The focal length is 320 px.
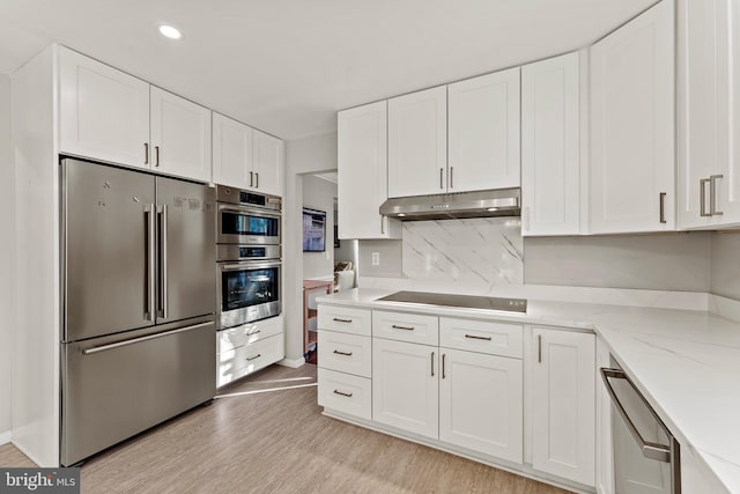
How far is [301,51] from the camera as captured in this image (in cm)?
197

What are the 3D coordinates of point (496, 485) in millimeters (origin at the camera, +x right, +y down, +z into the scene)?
(702, 1321, 1800)

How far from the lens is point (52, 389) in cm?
187

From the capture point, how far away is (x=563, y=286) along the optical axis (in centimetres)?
223

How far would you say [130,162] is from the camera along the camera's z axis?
85.4 inches

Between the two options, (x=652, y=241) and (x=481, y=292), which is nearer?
(x=652, y=241)

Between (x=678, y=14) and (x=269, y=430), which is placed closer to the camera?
(x=678, y=14)

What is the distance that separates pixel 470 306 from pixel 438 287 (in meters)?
0.56

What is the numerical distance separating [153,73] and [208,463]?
256 cm

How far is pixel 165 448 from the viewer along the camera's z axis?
2.14 metres

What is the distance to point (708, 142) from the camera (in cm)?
129

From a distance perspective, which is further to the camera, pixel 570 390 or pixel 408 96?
pixel 408 96

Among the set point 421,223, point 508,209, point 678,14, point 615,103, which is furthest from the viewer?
point 421,223

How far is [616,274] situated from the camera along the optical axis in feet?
6.86

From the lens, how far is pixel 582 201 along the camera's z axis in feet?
6.45

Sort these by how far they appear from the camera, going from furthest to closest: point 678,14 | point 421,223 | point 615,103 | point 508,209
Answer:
1. point 421,223
2. point 508,209
3. point 615,103
4. point 678,14

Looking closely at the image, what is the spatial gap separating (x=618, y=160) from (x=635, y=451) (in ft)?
4.66

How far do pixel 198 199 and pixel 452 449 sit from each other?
2.60m

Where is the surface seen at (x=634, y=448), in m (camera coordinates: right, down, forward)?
(0.91, 0.69, 1.12)

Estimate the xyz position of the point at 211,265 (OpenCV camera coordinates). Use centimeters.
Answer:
(-133, 15, 272)

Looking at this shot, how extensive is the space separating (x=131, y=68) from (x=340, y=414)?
2829 millimetres

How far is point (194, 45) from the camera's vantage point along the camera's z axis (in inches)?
74.9

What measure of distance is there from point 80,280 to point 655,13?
339 centimetres
